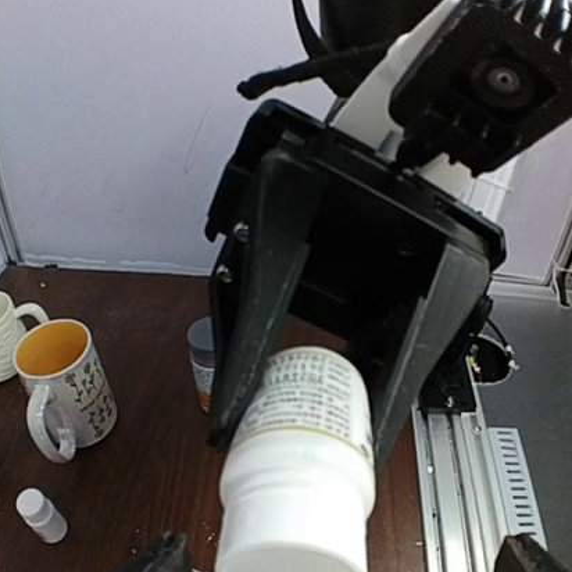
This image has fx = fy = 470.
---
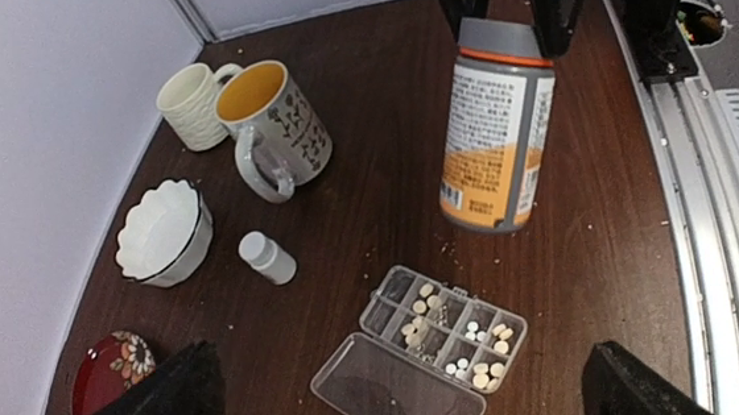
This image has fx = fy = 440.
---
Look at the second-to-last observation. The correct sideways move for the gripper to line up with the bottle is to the left.
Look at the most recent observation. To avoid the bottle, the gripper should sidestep left.
